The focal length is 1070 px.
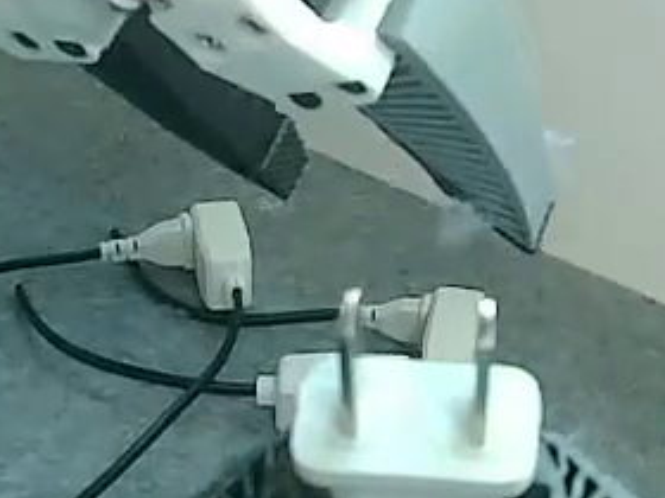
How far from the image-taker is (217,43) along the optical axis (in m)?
0.171

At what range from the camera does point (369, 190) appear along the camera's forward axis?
53.1 centimetres

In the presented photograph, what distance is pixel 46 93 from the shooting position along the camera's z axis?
0.572 m

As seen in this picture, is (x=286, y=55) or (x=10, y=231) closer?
(x=286, y=55)

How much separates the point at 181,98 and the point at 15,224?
0.289m

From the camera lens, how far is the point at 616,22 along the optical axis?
0.452m

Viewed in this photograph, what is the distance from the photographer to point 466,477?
0.106 m

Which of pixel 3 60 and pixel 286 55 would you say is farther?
pixel 3 60

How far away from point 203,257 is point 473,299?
0.110 m

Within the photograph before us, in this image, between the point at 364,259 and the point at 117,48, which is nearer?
the point at 117,48

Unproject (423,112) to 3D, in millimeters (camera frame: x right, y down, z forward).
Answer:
(16, -24, 185)

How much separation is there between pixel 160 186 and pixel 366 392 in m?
0.412

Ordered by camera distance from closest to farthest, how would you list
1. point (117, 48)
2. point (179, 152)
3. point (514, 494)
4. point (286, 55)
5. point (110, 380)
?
point (514, 494) → point (286, 55) → point (117, 48) → point (110, 380) → point (179, 152)

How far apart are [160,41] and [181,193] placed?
310 mm

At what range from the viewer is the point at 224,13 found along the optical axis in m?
0.162

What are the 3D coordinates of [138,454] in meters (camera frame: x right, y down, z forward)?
(-0.065, 0.070, 0.377)

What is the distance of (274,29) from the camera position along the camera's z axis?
16.1 centimetres

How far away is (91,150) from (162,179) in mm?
39

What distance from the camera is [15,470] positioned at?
0.371 meters

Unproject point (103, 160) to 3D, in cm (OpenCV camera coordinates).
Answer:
(-10.6, -4.2, 52.7)

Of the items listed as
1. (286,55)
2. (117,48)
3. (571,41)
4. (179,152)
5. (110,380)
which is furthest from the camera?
(179,152)

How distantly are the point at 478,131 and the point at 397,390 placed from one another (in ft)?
0.266

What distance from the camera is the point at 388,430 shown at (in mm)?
110
